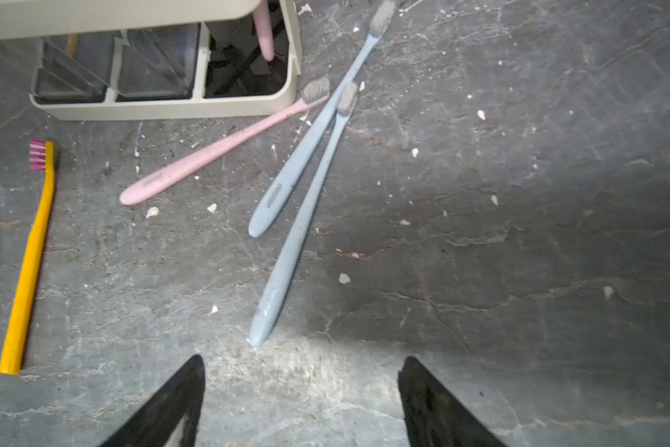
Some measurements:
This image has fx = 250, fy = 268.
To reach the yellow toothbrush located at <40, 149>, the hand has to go left.
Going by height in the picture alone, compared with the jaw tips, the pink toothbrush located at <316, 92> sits higher.
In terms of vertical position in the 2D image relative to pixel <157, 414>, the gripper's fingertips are further up.
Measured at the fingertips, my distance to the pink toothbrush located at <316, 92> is 16.4 centimeters.
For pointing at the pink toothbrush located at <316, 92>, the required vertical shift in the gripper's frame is up.
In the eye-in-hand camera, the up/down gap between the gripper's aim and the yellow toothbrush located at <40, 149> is 4.6 centimeters up.
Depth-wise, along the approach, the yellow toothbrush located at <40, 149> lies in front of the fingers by 14.9 centimeters.
